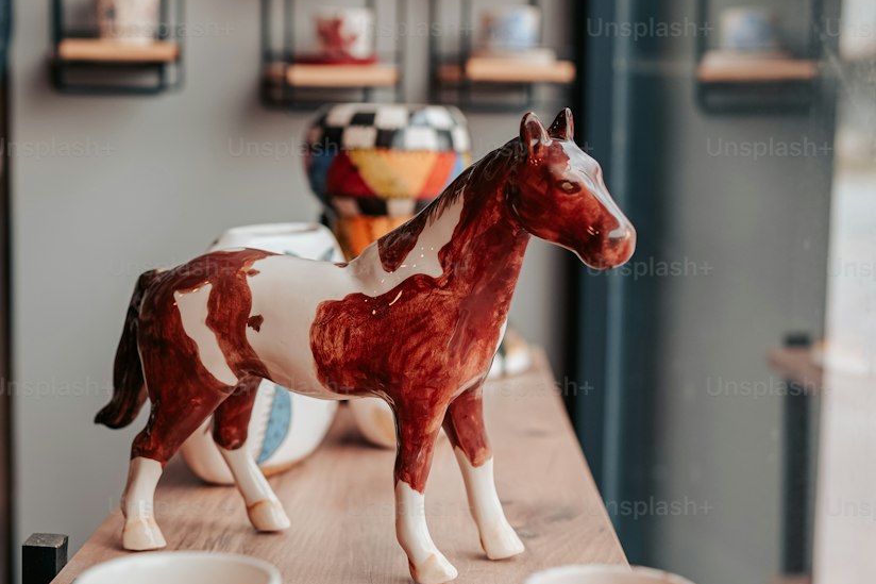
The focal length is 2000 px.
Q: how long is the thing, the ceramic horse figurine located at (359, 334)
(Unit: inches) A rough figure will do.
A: close to 11 inches
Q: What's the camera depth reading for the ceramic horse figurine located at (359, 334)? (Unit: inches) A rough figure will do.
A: It's roughly 40 inches from the lens.
